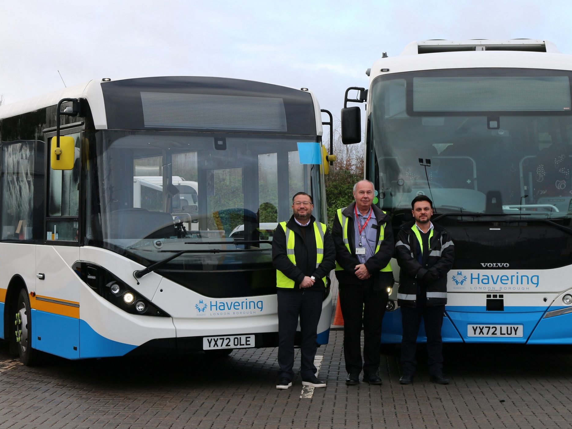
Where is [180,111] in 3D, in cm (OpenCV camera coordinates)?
(-98, -95, 859)

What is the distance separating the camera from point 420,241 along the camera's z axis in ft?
28.8

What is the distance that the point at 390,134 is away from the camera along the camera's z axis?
920 centimetres

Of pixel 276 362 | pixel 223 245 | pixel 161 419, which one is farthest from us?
pixel 276 362

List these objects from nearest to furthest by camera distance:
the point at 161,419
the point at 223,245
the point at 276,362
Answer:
the point at 161,419 → the point at 223,245 → the point at 276,362

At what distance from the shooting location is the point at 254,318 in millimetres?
8614

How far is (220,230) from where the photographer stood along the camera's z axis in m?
8.51

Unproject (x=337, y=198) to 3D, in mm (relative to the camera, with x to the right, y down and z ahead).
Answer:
(1700, -519, 30874)

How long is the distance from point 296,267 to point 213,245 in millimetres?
780

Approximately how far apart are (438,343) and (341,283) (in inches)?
43.0

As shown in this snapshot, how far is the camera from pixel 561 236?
8.82 m

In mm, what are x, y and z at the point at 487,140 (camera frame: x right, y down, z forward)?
(1975, -720, 9087)

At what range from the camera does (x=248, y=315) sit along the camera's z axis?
8574 millimetres

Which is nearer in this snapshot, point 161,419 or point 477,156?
point 161,419

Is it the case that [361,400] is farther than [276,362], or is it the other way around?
[276,362]

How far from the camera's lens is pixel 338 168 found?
3335 centimetres

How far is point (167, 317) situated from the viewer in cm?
823

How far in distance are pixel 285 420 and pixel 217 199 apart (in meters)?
2.30

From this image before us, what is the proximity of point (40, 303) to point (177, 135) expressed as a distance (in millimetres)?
2308

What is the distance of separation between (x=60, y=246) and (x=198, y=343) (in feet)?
5.55

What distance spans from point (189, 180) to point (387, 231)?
6.22 ft

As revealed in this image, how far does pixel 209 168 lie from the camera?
854cm
